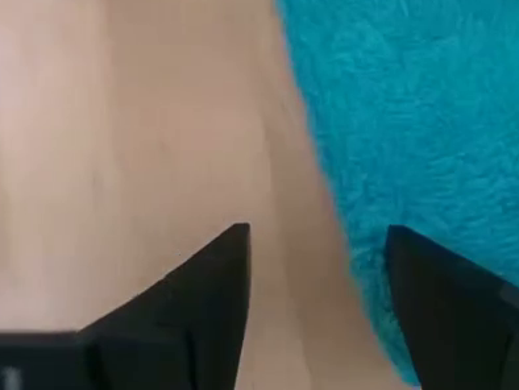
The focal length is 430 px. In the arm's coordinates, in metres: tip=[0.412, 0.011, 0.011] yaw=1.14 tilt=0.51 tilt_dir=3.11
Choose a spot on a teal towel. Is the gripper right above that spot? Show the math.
Teal towel: pixel (501, 55)
Going straight down, the gripper lands at: (335, 246)
Offset right in the image ≈ 0.047 m
Offset up in the image ≈ 0.053 m
Image right, in the arm's axes = (cos(yaw), sin(yaw)) = (cos(1.14), sin(1.14)) = (0.418, 0.909)
Image up, in the arm's axes = (-sin(yaw), cos(yaw)) = (-0.909, 0.418)
Move = offset right * image right + offset up * image up = 0.047 * (0.418, 0.909) + 0.053 * (-0.909, 0.418) = (-0.029, 0.065) m
Target = tip + move = (0.412, 0.011) + (-0.029, 0.065) = (0.383, 0.076) m
Distance to move = sqrt((-0.029)^2 + 0.065^2) = 0.071 m
Lined up (within 0.02 m)? 0.071 >= 0.02, so no
